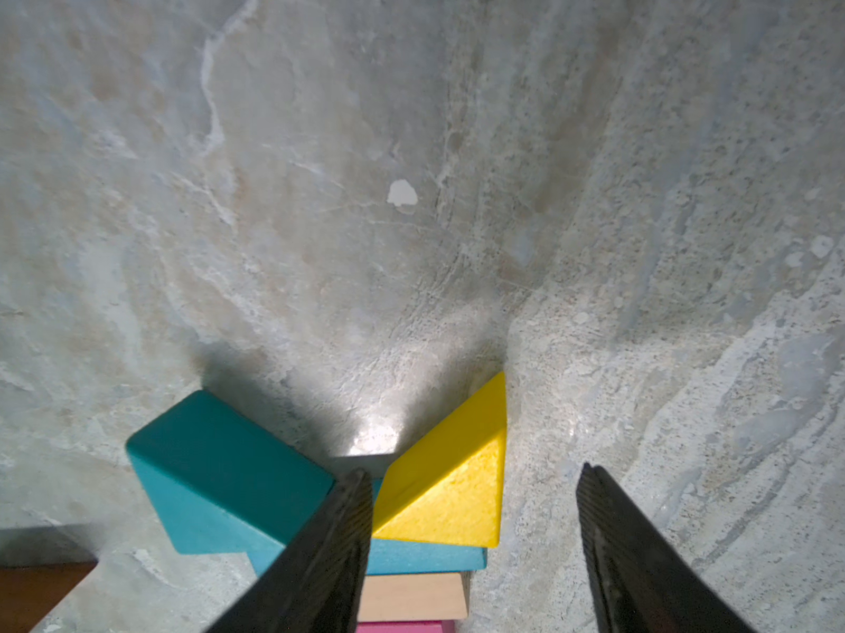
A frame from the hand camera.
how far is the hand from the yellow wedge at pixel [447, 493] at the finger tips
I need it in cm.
About 0.9 cm.
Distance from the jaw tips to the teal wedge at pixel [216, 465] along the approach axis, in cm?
About 1.5 cm.
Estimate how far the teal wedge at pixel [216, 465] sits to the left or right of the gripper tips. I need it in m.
0.078 m to the left.
